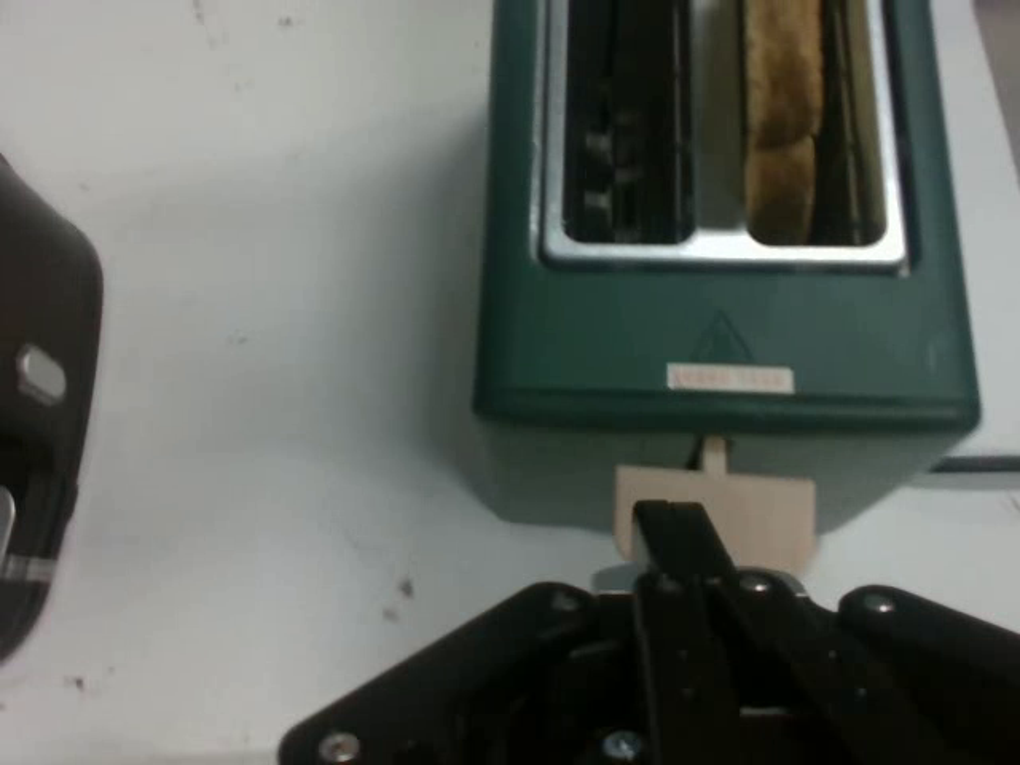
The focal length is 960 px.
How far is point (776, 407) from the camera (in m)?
0.24
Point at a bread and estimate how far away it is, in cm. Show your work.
Pixel: (781, 174)
Edges: (746, 190), (813, 190)
Size in the image = 813 − 746 = 67 px
Real size ≈ 1.9 cm
Depth = focal length × real size / size in the image = 960 × 1.9 / 67 = 27.2 cm
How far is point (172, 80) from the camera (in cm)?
47.8
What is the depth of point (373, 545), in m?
0.40
